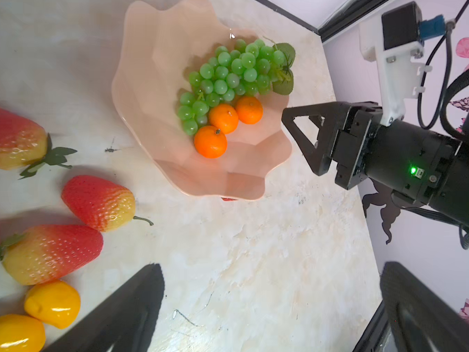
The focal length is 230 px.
Q: How far must the end effector move forward until its tips are level with the fruit bowl seen at x=173, y=38?
(1) 140 millimeters (2) 270 millimeters
A: (2) 270 millimeters
Q: distance left right from fingers to the small strawberry seen at x=101, y=202?
(1) right 148 millimeters (2) left 148 millimeters
A: (2) left 148 millimeters
Q: Robot self-check: advance 200 millimeters in gripper direction; still short of the small strawberry seen at x=101, y=202?
(1) No (2) Yes
A: (1) No
Q: For pointing straight at the fruit bowl seen at x=173, y=38, is the needed shift up or down in the camera frame?
(1) down (2) up
A: (2) up
Q: Should the hand be moved left or right to match up with the fruit bowl seen at x=173, y=38?
(1) right (2) left
A: (2) left
